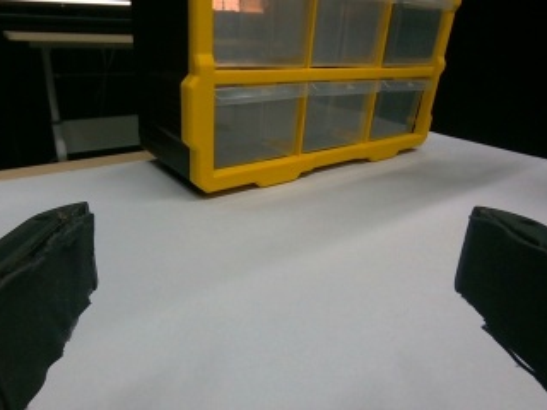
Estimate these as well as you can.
**Question:** How far does the organizer box at [306, 94] lie from the point of view of this shot?
**Answer:** 39.7 cm

**Question:** Is the distance from the camera to point [424, 76] smaller than the distance from the camera to point [272, 224]? (Y/N)
**Answer:** N

**Question:** What's the distance to point [132, 274] from the camera position?
**Answer:** 24.3 cm

**Question:** I want to know how far the organizer box at [306, 94] is from point [272, 224].
**Answer:** 15.5 cm

**Question:** Which would the camera see as farther away: point [74, 26] or point [387, 72]?
**Answer:** Point [74, 26]

**Question:** Give me the range from the camera to point [41, 257].
**Answer:** 6.6 cm

**Question:** So how far is point [132, 274] from point [41, 257]?
**Answer:** 18.8 cm

**Question:** Report the depth value at point [281, 70].
**Answer:** 36.9 cm

